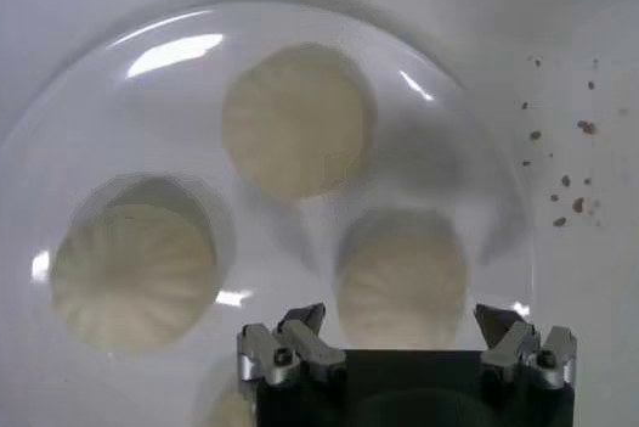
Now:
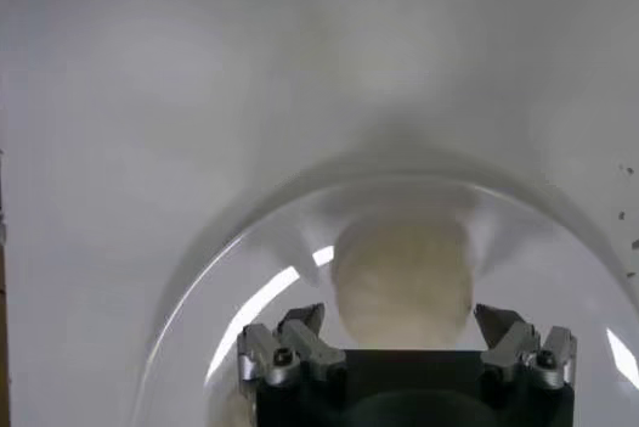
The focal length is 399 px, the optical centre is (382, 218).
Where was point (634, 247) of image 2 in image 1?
[532, 138]
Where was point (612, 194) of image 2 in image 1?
[518, 82]
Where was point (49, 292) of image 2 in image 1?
out of view
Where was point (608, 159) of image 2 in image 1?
[518, 48]
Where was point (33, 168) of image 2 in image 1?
out of view
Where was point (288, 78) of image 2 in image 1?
out of view
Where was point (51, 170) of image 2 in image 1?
out of view
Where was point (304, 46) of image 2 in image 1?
out of view
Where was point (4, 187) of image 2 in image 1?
out of view
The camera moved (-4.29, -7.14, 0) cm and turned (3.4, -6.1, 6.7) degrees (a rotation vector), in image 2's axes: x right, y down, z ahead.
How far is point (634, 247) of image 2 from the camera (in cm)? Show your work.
In image 1: (532, 138)
Lens distortion: small
With the camera's turn undone = (532, 138) rotated by (-3.4, 6.1, -6.7) degrees = (571, 139)
Parallax in y = 139 - 247 = -108 px
Pixels from centre = 139 - 218 = -79 px
Depth = (focal length * move down - pixels from centre * move ahead) / parallax = (399 * (-7.14) - (-79) * 0) / (-108) = (-2848.86 - 0) / (-108) = -2848.86 / (-108) = 26.4 cm
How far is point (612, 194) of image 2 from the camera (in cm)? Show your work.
In image 1: (518, 82)
Lens distortion: small
With the camera's turn undone = (518, 82) rotated by (-3.4, 6.1, -6.7) degrees = (548, 85)
Parallax in y = 85 - 194 = -109 px
Pixels from centre = 85 - 218 = -133 px
Depth = (focal length * move down - pixels from centre * move ahead) / parallax = (399 * (-7.14) - (-133) * 0) / (-109) = (-2848.86 - 0) / (-109) = -2848.86 / (-109) = 26.1 cm
